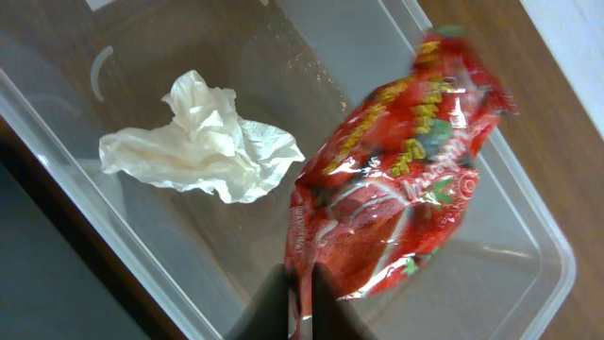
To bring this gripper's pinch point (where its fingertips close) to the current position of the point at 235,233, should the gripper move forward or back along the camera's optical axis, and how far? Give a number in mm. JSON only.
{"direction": "forward", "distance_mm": 136}

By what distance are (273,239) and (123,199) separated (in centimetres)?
11.1

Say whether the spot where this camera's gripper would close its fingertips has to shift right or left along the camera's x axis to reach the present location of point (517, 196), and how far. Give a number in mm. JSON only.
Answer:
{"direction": "right", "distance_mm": 133}

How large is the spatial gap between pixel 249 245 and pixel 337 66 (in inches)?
6.45

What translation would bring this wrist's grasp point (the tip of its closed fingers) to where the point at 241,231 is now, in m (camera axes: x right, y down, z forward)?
(-0.046, 0.012, 0.138)

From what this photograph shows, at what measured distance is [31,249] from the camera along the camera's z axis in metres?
0.197

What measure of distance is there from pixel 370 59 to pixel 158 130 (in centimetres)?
18.8

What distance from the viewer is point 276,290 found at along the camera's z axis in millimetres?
74

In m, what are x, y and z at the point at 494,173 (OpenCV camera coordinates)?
(0.119, 0.001, 0.189)

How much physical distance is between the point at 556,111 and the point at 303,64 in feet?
0.941

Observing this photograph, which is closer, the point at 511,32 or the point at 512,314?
the point at 512,314

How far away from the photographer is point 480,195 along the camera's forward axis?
20.7cm

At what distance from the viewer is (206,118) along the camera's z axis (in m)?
0.181

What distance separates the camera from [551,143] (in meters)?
0.326

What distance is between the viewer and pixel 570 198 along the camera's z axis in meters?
0.326

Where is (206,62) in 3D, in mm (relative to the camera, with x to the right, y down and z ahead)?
(-75, -84, 236)

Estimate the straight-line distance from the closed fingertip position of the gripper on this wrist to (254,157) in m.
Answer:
0.123

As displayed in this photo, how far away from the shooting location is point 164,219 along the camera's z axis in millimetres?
220

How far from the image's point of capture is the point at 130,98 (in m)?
0.220

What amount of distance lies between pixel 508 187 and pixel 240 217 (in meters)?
0.182

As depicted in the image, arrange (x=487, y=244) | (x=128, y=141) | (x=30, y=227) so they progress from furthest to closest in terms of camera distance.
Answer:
(x=487, y=244)
(x=30, y=227)
(x=128, y=141)

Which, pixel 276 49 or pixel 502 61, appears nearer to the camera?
pixel 276 49

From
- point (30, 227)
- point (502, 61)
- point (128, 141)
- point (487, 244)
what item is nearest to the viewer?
point (128, 141)

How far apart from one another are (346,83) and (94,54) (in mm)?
191

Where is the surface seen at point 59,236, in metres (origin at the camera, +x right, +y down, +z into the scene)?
(-0.161, 0.043, 0.201)

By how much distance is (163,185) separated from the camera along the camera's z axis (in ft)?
0.592

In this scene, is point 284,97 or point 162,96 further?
point 284,97
